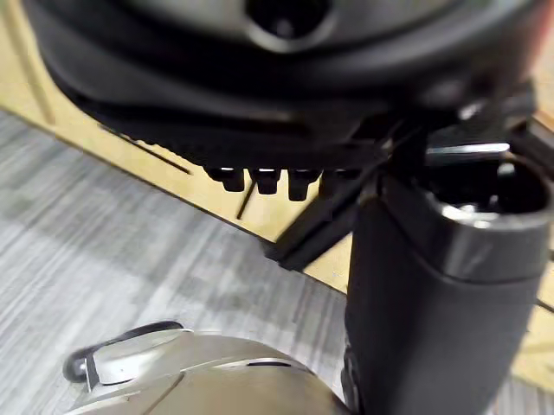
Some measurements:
### Tell me the distance between the spot at pixel column 376, row 150 and the spot at pixel column 19, row 316. In cm, please. Number only.
75.0

### I want to know how far the spot at pixel column 389, row 362 is from the camera. In cm, please. Number only.
6.8

### Distance from camera to the spot at pixel column 418, row 129: does it exceed 11 centimeters?
no

### What depth would a depth sensor at the camera report for the spot at pixel column 97, row 200 in cm? Number only.
66.0

